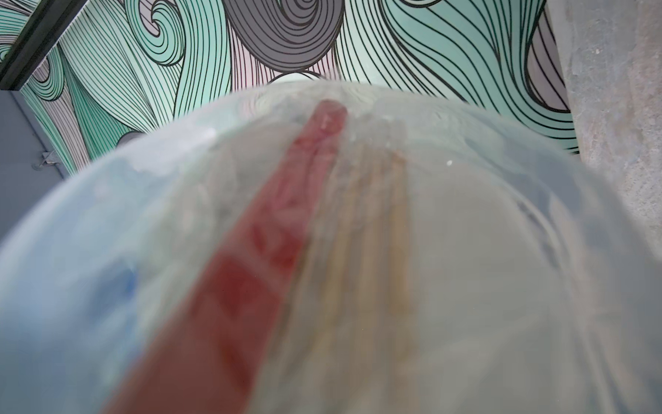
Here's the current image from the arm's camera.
Q: Between point (529, 44) and point (294, 383), which is at greater depth? Answer in a sentence.
A: I think point (529, 44).
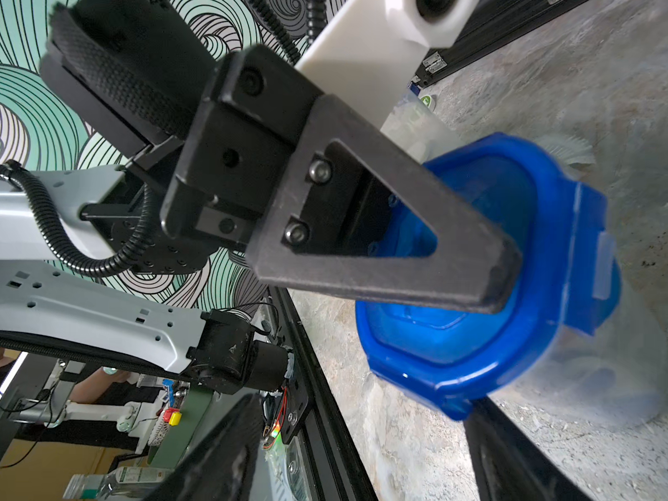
Q: Between point (649, 261) and point (508, 178), which is at greater depth? Answer in a sentence.
A: I think point (649, 261).
